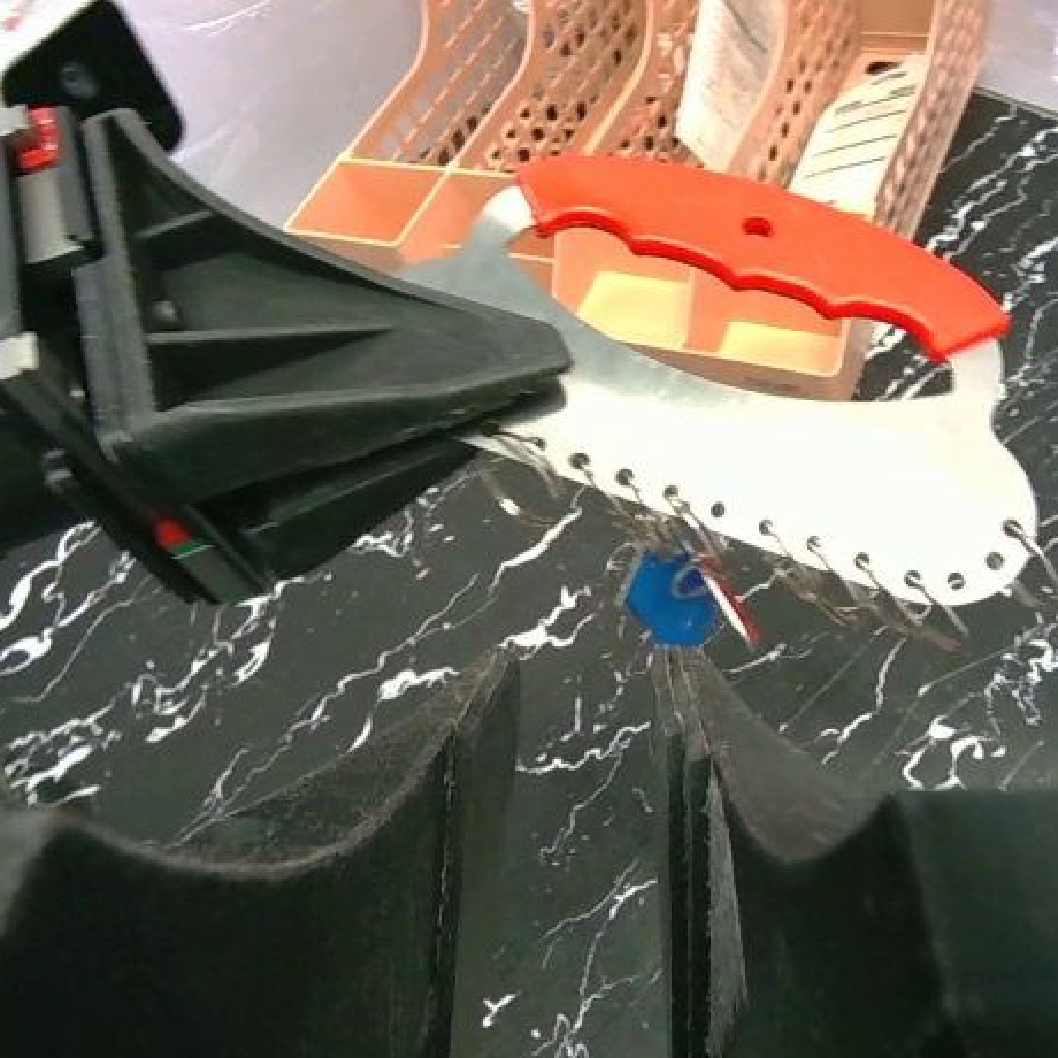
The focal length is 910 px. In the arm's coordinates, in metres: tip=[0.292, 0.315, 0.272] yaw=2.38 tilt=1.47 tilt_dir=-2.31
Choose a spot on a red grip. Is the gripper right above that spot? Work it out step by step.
Red grip: at (764, 240)
Spot straight below the gripper: (756, 949)
Error right in the picture ≈ 0.040 m
Error up in the picture ≈ 0.102 m
Picture right, in the arm's axes = (cos(yaw), sin(yaw)) = (cos(2.38), sin(2.38)) = (-0.724, 0.690)
Picture up, in the arm's axes = (-sin(yaw), cos(yaw)) = (-0.690, -0.724)
Move = error right × picture right + error up × picture up = 0.040 × (-0.724, 0.690) + 0.102 × (-0.690, -0.724) = (-0.099, -0.046) m
Target = tip + move = (0.292, 0.315) + (-0.099, -0.046) = (0.193, 0.269) m
Distance to move = √((-0.099)² + (-0.046)²) = 0.109 m
Lined up (within 0.02 m)? 0.109 ≥ 0.02, so no
